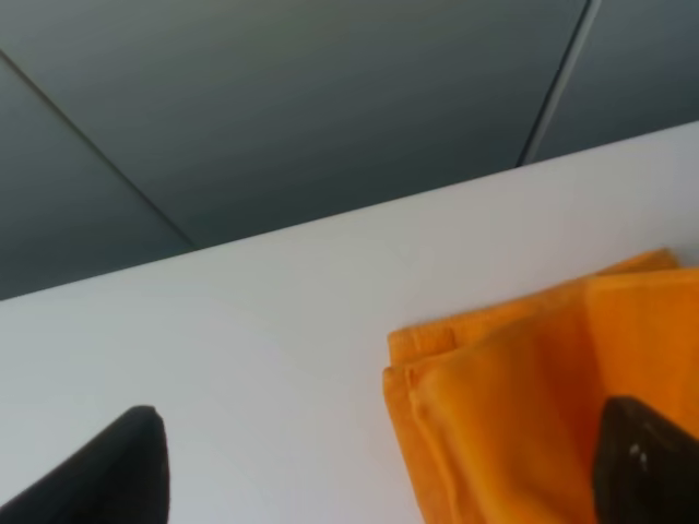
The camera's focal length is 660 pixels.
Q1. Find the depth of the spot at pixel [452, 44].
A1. about 50.7 cm

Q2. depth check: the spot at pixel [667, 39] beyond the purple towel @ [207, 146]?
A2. purple towel not visible

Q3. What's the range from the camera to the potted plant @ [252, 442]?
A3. no potted plant in view

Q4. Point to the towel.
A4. [546, 382]

